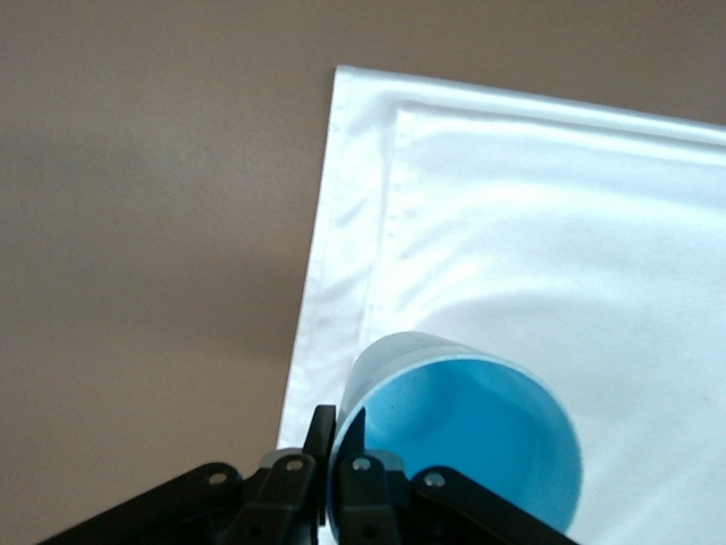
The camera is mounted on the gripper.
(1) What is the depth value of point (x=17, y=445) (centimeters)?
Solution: roughly 34.3 centimeters
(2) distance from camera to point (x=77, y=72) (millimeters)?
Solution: roughly 292 millimeters
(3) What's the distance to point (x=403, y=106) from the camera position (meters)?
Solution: roughly 0.278 meters
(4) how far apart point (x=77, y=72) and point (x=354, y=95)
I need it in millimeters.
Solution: roughly 188 millimeters
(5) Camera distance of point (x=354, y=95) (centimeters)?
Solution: roughly 28.0 centimeters
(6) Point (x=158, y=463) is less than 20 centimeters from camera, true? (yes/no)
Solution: no
